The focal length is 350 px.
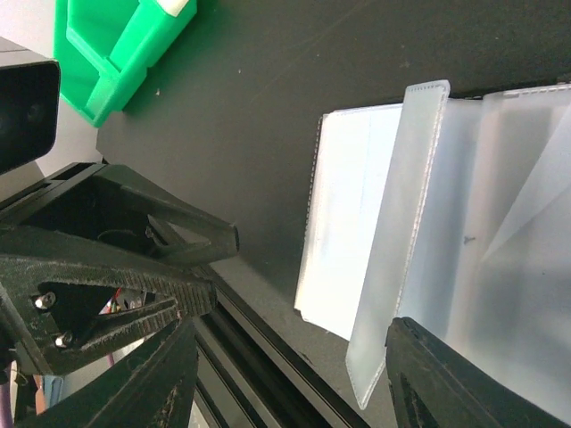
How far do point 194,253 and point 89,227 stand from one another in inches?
2.12

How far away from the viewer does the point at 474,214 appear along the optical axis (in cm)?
11.0

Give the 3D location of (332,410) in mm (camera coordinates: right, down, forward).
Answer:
(24, 91, 162)

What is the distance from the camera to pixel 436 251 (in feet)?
0.387

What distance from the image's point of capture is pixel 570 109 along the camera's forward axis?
0.094 meters

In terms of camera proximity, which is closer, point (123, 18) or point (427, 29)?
point (427, 29)

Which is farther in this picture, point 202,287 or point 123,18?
point 123,18

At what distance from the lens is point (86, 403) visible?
0.054 metres

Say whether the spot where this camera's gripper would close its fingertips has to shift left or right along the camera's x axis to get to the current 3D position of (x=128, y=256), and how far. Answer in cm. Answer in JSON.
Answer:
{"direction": "left", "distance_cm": 6.4}

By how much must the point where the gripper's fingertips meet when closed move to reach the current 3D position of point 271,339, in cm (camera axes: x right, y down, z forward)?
(-0.9, 3.8, 10.3)

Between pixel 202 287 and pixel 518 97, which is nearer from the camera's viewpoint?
pixel 518 97

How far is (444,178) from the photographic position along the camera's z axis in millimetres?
117

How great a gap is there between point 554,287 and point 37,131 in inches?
7.74

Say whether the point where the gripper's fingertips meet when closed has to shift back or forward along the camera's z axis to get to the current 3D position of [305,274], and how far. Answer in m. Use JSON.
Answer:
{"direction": "forward", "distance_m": 0.067}

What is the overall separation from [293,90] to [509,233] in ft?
0.438

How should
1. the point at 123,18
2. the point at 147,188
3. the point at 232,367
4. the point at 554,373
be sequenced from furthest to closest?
1. the point at 123,18
2. the point at 232,367
3. the point at 147,188
4. the point at 554,373

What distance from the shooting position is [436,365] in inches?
2.59

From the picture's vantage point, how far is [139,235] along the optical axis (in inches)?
7.63

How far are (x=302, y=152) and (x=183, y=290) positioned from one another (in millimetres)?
93

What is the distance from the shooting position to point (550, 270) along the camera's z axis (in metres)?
0.095

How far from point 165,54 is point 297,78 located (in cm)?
21.8

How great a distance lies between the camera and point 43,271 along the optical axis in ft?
0.419

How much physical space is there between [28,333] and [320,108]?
6.36 inches

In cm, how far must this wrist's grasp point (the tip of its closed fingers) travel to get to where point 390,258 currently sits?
3.6

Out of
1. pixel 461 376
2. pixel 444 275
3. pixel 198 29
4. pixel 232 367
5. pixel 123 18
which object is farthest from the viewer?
pixel 123 18

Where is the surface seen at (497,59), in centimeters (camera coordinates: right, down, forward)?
(7.2, -5.2, 11.6)

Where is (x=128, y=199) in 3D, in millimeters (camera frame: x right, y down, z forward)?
(-79, -8, 179)
